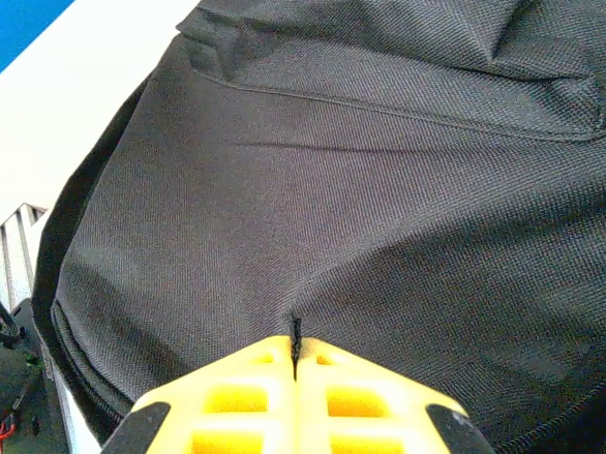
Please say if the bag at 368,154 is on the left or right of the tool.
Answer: right
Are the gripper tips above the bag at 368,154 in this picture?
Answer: no
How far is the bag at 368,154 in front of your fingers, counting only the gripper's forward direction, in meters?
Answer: 0.094 m
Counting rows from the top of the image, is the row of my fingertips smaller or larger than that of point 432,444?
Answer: smaller
